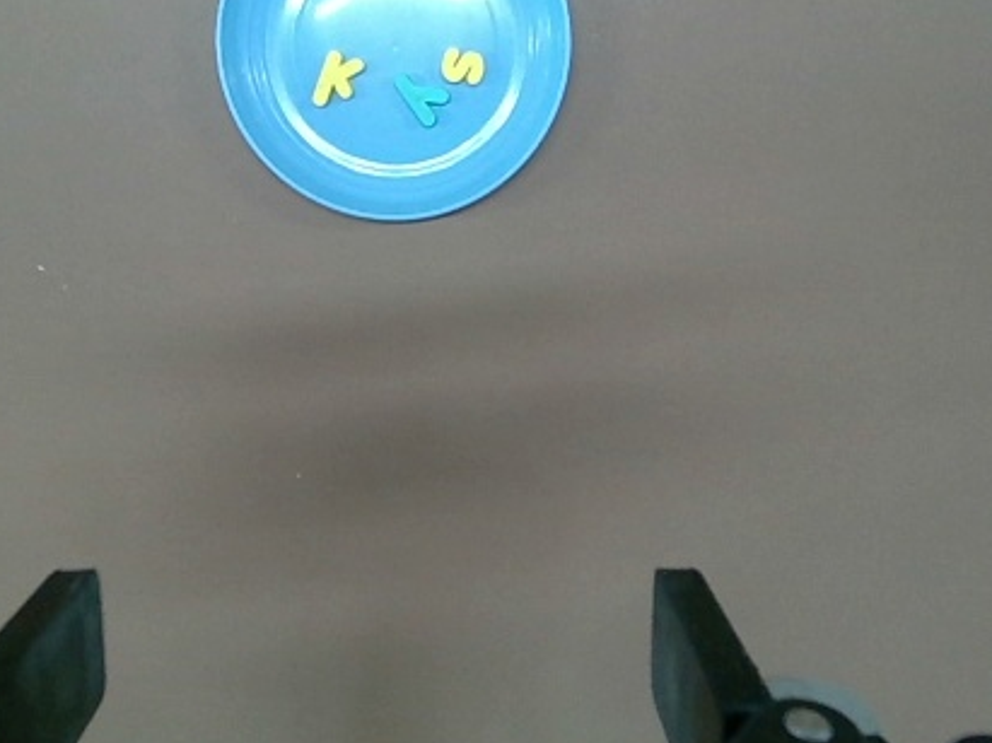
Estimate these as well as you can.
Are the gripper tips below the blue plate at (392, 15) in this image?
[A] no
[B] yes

B

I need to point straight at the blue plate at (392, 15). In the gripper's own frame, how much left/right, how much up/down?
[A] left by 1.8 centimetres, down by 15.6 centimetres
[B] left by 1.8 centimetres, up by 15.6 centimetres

B

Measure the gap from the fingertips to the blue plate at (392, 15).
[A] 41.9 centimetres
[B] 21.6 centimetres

A

